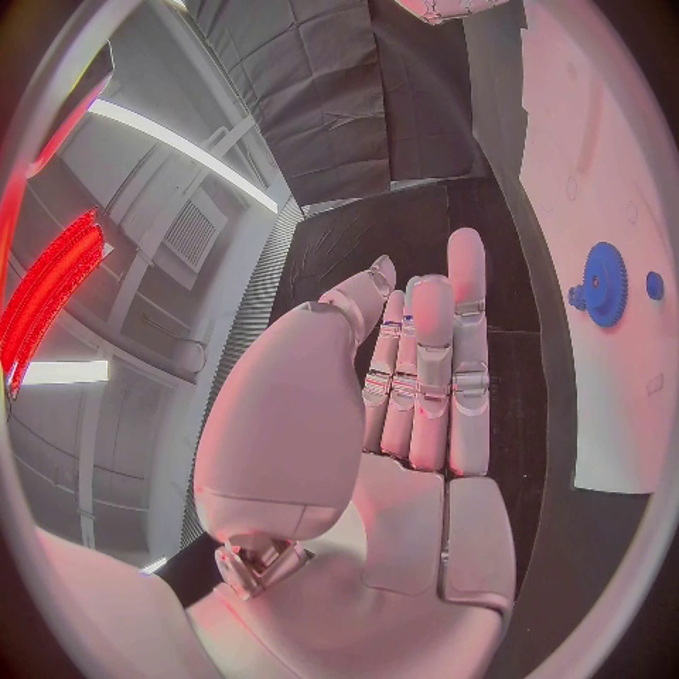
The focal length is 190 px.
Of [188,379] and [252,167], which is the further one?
[252,167]

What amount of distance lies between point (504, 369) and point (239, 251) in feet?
7.140

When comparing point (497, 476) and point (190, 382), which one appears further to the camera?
point (190, 382)

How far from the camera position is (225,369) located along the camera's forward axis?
1.330 metres

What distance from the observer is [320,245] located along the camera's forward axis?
1138mm

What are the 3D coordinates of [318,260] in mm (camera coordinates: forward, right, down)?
(1096, -139, -377)

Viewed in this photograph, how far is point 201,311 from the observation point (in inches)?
59.48

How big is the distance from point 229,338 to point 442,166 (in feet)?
5.932

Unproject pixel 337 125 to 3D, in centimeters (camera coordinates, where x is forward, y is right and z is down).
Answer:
(79.0, -2.8, -93.1)

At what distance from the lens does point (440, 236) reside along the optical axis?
80.0 cm

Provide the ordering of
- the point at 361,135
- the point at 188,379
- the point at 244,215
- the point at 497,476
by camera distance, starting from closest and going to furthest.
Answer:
the point at 497,476 < the point at 361,135 < the point at 188,379 < the point at 244,215

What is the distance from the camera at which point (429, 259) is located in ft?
2.600

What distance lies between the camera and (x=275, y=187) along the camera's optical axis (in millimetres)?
1976

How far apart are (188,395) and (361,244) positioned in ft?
5.481

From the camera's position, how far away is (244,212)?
1.751m

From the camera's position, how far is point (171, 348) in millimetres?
1315

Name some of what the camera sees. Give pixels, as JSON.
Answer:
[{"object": "board", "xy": [600, 157]}, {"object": "gear", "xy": [604, 283]}]

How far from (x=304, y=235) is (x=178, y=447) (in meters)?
1.696
